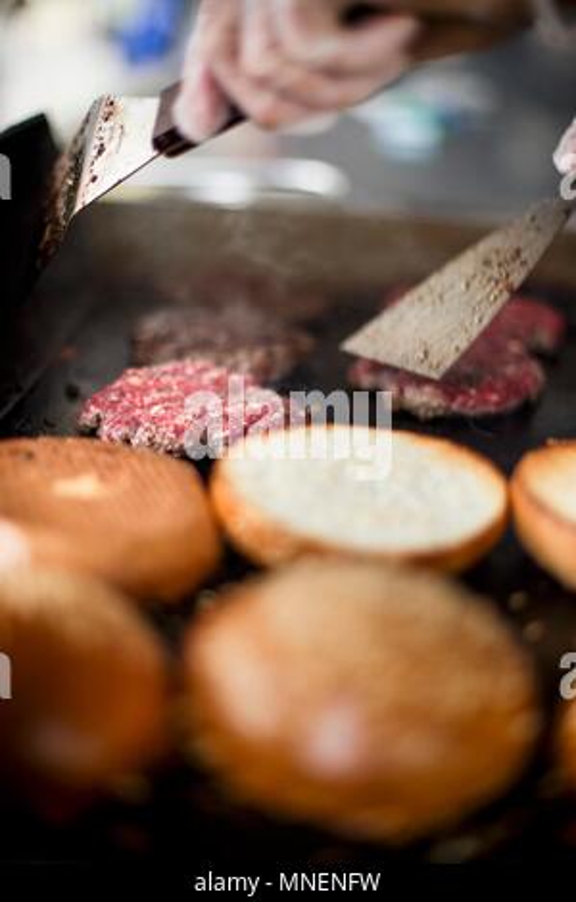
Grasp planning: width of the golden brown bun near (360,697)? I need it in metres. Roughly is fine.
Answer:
0.12 m
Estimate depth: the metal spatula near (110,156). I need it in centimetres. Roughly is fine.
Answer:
72 cm
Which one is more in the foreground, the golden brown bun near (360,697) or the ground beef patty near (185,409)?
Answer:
the golden brown bun
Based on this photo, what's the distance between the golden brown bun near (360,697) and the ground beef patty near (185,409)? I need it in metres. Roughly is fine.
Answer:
0.27 m
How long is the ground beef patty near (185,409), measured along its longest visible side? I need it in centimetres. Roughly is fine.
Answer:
10 cm
